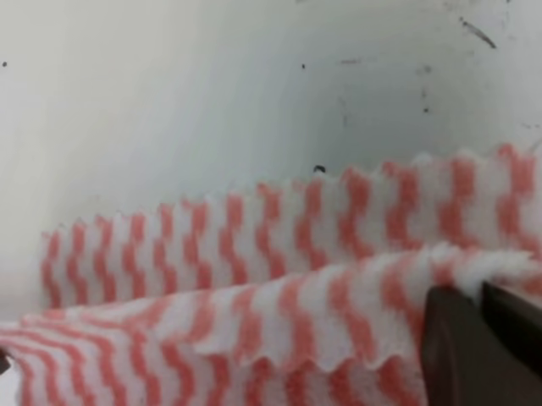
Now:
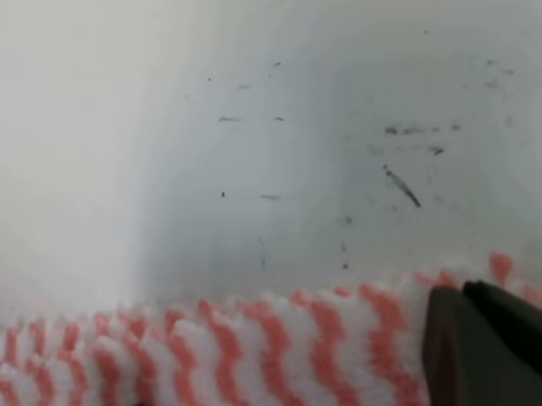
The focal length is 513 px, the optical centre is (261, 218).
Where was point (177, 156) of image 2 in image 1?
[256, 40]
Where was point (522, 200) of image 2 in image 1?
out of view
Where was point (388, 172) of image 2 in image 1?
[464, 23]
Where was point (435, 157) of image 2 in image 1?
[507, 5]
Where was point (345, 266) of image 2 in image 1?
[425, 110]
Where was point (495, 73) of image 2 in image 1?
out of view
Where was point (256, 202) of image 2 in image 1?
[335, 69]
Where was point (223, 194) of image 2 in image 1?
[303, 66]
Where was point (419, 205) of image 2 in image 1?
[495, 47]
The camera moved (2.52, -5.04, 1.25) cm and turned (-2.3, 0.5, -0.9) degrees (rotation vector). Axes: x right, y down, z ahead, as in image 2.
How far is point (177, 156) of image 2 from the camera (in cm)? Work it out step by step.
In image 1: (256, 40)
Lens distortion: small
Corrected for the turn = (256, 40) rotated by (2.3, -0.5, 0.9) degrees = (254, 16)
Disparity in y = 16 − 156 = -140 px
Pixels from centre = 16 − 218 = -202 px
Depth = (focal length × move down − pixels from centre × move ahead) / disparity = (513 × (-5.04) − (-202) × 1.25) / (-140) = (-2585.52 − (-252.5)) / (-140) = -2333.02 / (-140) = 16.7 cm
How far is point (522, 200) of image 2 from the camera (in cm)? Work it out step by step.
In image 1: out of view, so can't triangulate
Depth ≈ 12.5 cm
